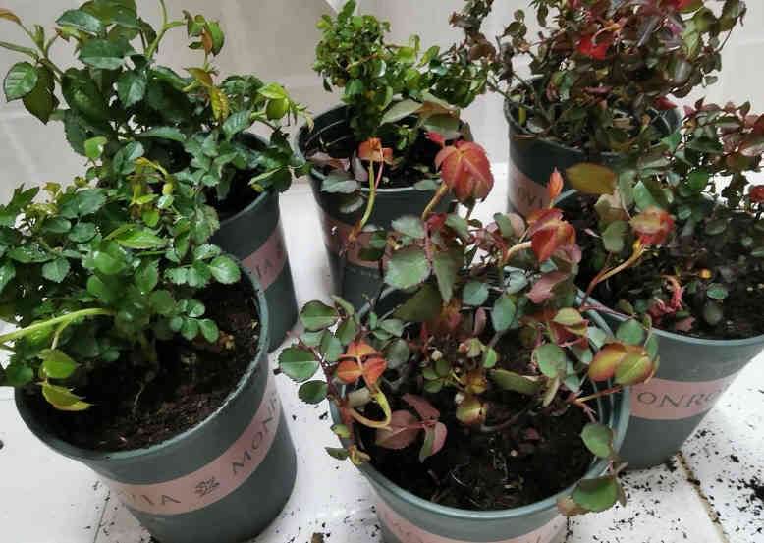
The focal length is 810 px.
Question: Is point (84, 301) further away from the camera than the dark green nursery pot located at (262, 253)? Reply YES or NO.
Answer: NO.

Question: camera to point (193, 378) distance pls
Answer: 43.6 centimetres.

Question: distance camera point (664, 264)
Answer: 45.6 centimetres.

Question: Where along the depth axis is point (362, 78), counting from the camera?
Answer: 52.6 centimetres.

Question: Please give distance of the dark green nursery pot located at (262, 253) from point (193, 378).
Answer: 12.3 centimetres.

